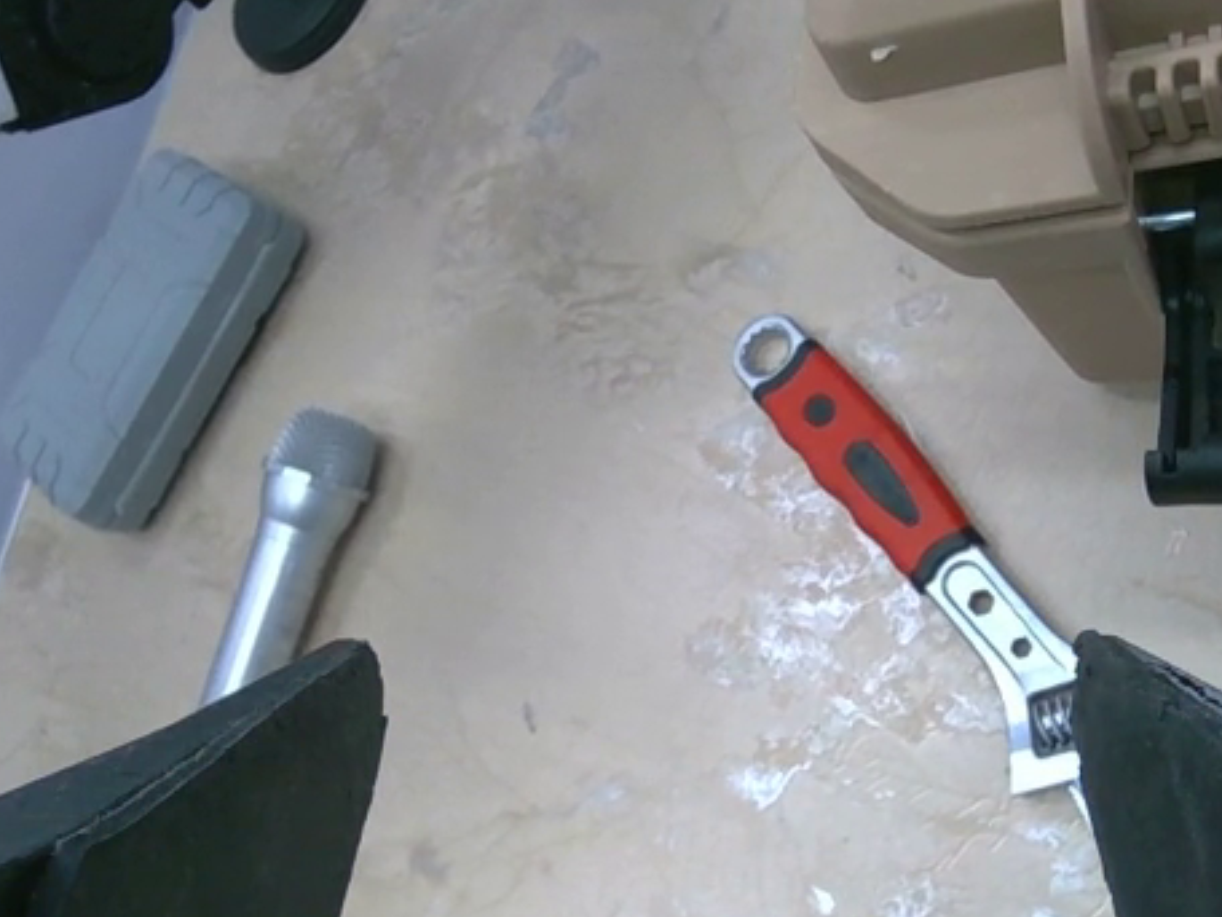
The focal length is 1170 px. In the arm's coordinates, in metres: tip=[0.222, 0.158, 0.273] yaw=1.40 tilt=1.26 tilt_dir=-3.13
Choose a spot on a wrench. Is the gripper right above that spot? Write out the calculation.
Wrench: pixel (904, 508)
Where the gripper would land: (1137, 894)
Offset right in the image: about -0.058 m
Offset up in the image: about 0.132 m
Image right, in the arm's axes = (cos(yaw), sin(yaw)) = (cos(1.40), sin(1.40)) = (0.170, 0.985)
Image up, in the arm's axes = (-sin(yaw), cos(yaw)) = (-0.985, 0.170)
Move = offset right * image right + offset up * image up = -0.058 * (0.170, 0.985) + 0.132 * (-0.985, 0.170) = (-0.140, -0.035) m
Goal = tip + move = (0.222, 0.158) + (-0.140, -0.035) = (0.082, 0.123) m
Distance to move = sqrt((-0.140)^2 + (-0.035)^2) = 0.144 m
Lined up (within 0.02 m)? 0.144 >= 0.02, so no
